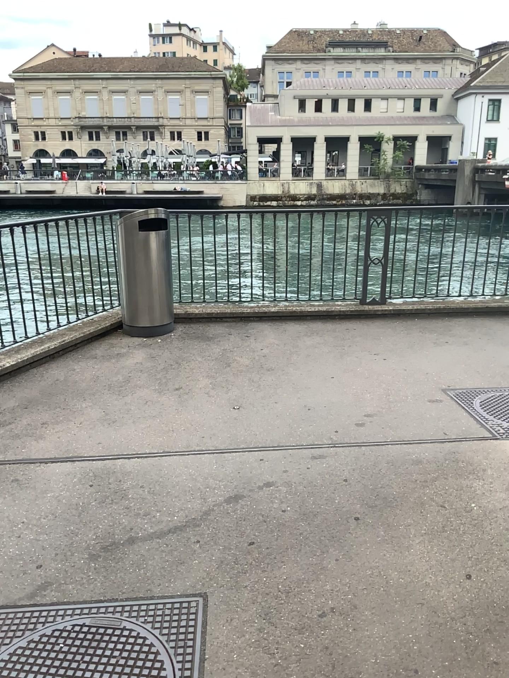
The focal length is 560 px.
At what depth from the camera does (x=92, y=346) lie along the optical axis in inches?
195

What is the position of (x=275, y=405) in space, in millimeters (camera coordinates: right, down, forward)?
(148, 491, 3742)

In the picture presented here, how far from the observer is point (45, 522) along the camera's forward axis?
256 cm

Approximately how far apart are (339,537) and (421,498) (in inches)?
19.8

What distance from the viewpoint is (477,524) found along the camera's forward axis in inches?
95.9

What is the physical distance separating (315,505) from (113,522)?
0.92 meters

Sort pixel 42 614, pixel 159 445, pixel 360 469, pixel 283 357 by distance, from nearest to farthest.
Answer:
pixel 42 614, pixel 360 469, pixel 159 445, pixel 283 357

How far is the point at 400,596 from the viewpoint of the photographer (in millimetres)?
2057

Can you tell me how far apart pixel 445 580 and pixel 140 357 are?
3158 millimetres

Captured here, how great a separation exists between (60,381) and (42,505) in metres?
1.64

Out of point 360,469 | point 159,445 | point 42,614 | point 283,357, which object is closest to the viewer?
point 42,614

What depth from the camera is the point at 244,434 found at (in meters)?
3.34

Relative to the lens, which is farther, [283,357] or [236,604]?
[283,357]

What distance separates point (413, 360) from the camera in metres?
4.49

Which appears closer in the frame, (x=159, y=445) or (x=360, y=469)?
(x=360, y=469)

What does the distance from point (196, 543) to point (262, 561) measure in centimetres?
31

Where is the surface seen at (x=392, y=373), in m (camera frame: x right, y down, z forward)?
(1.05, 0.32, 4.24)

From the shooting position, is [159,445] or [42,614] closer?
[42,614]

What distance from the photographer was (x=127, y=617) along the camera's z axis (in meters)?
2.03

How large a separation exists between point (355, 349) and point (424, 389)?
0.96 metres

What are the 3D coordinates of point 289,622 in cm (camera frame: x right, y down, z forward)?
(12, 102, 197)

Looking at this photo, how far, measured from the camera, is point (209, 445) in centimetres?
322

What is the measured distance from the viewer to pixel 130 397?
12.8 feet
